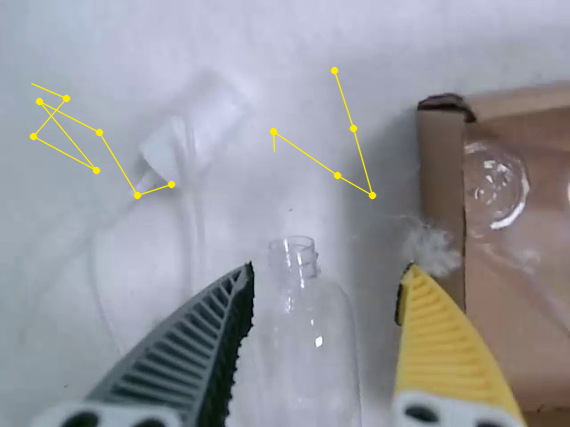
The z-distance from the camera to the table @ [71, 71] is 16.0 cm.
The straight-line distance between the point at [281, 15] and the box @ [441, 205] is 9.4 cm.
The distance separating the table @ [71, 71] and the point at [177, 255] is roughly 8.5 cm.
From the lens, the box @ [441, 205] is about 14.8 cm away.
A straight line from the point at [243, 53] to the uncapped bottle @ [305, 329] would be 12.2 cm long.
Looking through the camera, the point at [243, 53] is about 15.9 cm away.
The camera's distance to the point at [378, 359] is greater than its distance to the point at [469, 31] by 3.1 cm.
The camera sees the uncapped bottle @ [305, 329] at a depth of 18.4 cm.
